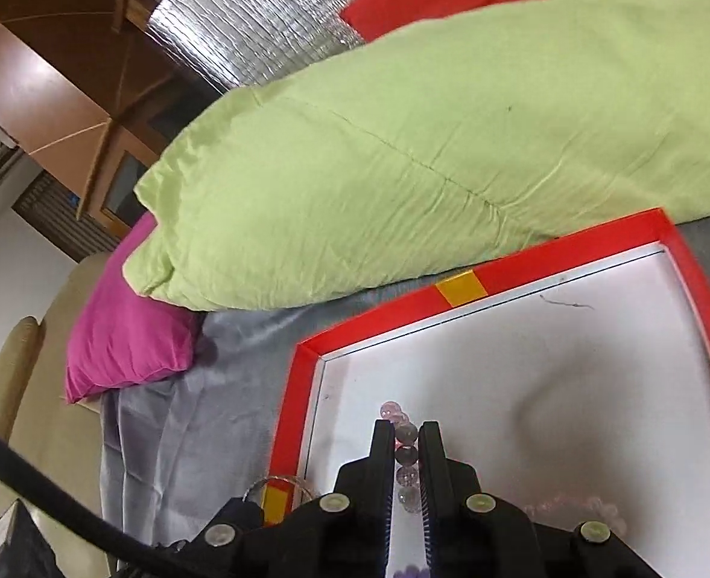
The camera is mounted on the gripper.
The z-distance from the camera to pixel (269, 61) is 74 cm.
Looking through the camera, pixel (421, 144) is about 20 cm away.
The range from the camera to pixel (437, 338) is 22 cm.
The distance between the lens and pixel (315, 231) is 26 cm.
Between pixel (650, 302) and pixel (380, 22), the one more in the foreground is pixel (650, 302).
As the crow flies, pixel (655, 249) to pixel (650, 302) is 3 cm.
